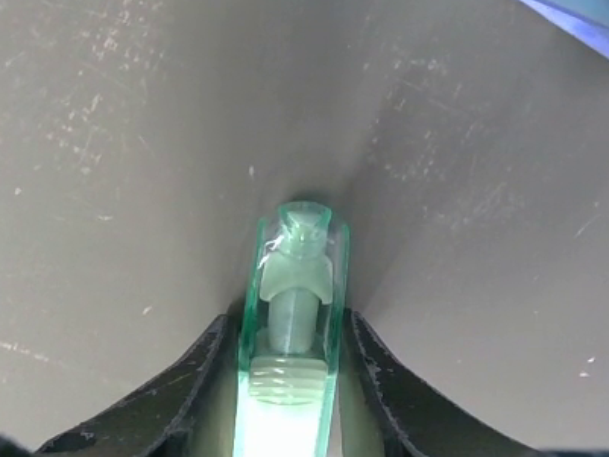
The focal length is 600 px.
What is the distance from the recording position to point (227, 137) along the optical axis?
0.127 meters

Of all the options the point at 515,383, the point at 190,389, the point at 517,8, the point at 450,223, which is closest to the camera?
the point at 190,389

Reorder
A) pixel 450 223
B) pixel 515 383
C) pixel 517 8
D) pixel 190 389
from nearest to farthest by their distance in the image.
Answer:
pixel 190 389
pixel 517 8
pixel 450 223
pixel 515 383

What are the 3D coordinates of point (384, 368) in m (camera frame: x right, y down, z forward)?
(0.014, 0.024, 0.103)

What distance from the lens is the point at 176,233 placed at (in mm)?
137

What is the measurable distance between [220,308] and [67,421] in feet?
0.189

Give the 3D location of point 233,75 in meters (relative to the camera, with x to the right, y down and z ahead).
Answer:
(-0.014, -0.031, 0.120)

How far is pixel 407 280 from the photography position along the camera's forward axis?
0.147 meters

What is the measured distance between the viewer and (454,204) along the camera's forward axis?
13.8 centimetres

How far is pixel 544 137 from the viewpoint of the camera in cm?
13.1

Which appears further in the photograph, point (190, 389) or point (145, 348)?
point (145, 348)

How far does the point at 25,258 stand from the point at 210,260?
4.3cm

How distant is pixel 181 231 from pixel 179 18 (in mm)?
47

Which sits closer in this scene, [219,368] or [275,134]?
[219,368]

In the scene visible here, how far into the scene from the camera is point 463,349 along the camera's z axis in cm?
15.9

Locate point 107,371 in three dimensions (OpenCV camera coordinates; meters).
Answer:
(-0.052, 0.038, 0.155)

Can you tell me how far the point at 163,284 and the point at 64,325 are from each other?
28 mm

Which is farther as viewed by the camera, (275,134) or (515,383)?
(515,383)

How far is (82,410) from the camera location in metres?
0.161

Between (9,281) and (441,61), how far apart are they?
0.360 feet

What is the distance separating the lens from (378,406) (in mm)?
87

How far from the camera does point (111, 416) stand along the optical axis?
82mm

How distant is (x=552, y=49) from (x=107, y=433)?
0.109 metres
